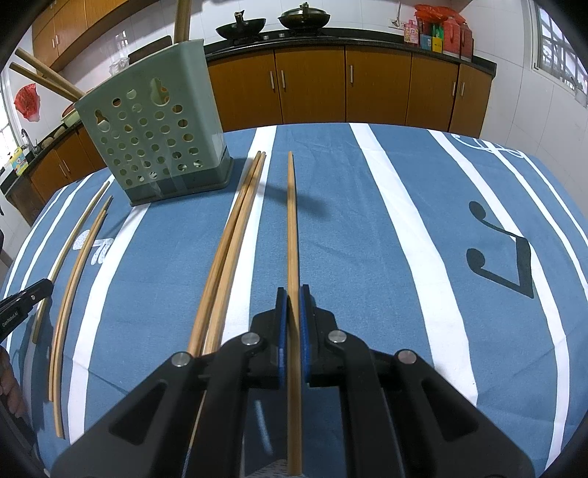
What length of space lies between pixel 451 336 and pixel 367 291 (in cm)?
6.2

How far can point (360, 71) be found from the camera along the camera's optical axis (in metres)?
0.96

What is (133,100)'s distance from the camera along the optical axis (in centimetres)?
12.1

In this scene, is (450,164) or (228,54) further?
(228,54)

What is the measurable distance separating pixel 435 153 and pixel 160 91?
305mm

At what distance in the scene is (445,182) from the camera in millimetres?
192

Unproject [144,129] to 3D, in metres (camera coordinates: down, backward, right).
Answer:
(-0.095, -0.147, -0.129)

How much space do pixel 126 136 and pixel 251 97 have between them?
3.803 ft

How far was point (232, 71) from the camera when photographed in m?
0.93

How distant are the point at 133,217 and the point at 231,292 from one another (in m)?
0.16

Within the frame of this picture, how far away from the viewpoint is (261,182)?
20.7 cm

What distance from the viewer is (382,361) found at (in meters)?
0.07

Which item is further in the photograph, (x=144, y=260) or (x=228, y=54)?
(x=228, y=54)

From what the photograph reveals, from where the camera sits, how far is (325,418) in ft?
0.28

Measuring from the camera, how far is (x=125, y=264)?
0.16 meters

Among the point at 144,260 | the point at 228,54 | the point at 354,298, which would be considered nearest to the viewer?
the point at 354,298

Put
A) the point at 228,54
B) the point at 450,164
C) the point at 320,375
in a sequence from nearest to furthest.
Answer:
the point at 320,375
the point at 450,164
the point at 228,54

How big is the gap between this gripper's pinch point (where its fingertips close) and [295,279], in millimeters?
14

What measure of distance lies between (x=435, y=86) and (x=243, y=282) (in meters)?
1.59

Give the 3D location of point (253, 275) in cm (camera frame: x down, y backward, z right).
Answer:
(2.3, -14.3, -2.6)

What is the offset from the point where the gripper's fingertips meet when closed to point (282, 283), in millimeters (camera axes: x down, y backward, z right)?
(-10, -8, -8)

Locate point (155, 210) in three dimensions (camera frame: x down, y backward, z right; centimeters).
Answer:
(-3.1, -20.0, -14.2)

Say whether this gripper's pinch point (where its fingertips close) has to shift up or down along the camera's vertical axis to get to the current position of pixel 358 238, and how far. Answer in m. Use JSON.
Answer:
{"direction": "up", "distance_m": 0.037}

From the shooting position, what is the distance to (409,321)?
0.11m

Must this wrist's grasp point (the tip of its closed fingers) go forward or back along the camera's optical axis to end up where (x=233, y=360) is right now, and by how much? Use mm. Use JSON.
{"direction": "back", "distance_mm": 64}

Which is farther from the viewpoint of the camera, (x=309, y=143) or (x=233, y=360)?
(x=309, y=143)

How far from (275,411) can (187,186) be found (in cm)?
20.4
